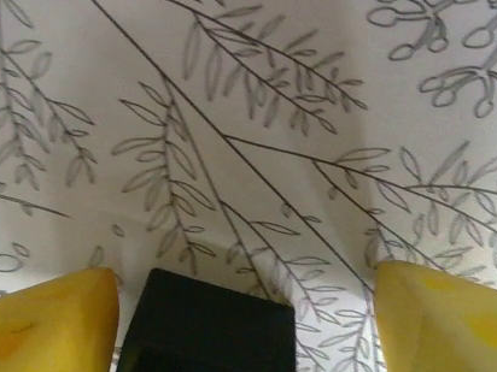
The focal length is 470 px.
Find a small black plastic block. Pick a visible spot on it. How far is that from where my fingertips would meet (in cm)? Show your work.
Where the fingertips would meet: pixel (245, 287), depth ≈ 9.4 cm
Small black plastic block: pixel (204, 343), depth ≈ 8.4 cm
Forward = object depth - fingertip depth = 8.4 - 9.4 = -1.0 cm
Right of the fingertips ≈ -0.8 cm
Down from the fingertips ≈ 0.7 cm
Straight-line distance = sqrt(forward^2 + right^2 + down^2) = sqrt((-1.0)^2 + (-0.8)^2 + 0.7^2) = 1.5 cm
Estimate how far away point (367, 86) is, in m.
0.079
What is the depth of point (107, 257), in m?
0.097
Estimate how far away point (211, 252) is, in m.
0.094
